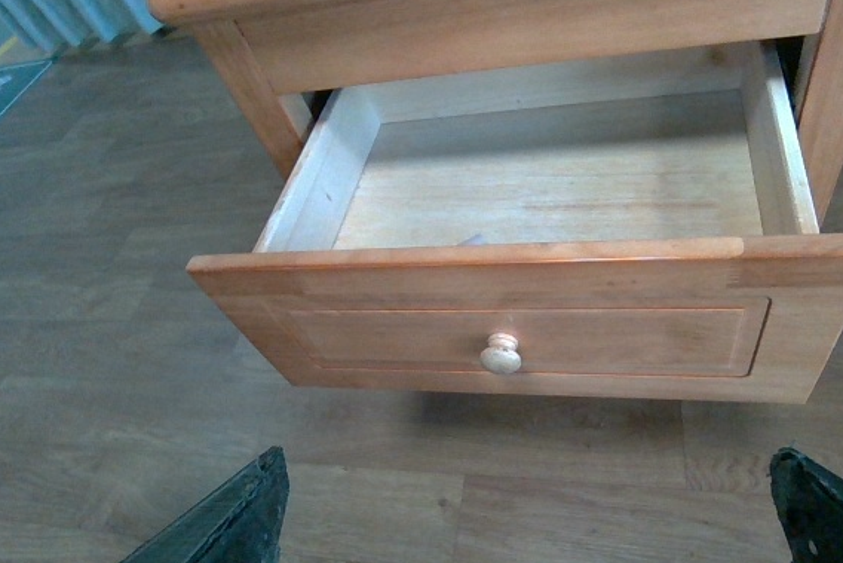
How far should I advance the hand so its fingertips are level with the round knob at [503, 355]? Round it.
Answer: About 22 cm.
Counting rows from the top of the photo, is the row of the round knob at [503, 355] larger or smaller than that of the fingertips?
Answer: Smaller.
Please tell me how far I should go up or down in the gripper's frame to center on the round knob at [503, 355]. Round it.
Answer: Down 12 cm.
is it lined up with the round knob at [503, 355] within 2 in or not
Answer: No.
